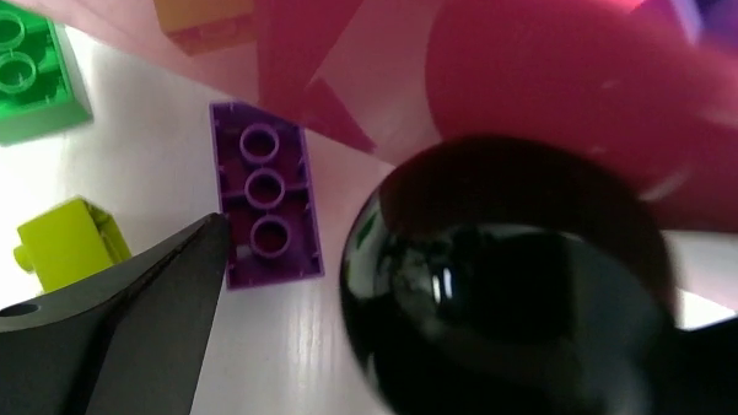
Would a person carrying the purple lego @ (x=267, y=201) over to the yellow-green lego @ (x=73, y=242) have to move it toward the right or the left side of the photo? Left.
In the camera view, which way is the dark green lego @ (x=21, y=91) from the purple lego @ (x=267, y=201): left or right? Left.
If the yellow-green lego @ (x=73, y=242) were slid to the dark green lego @ (x=21, y=91), which way would it move in the image, down or up? Up.
For the dark green lego @ (x=21, y=91) to reach the purple lego @ (x=267, y=201), which vertical direction in the image does it need to move? Down.
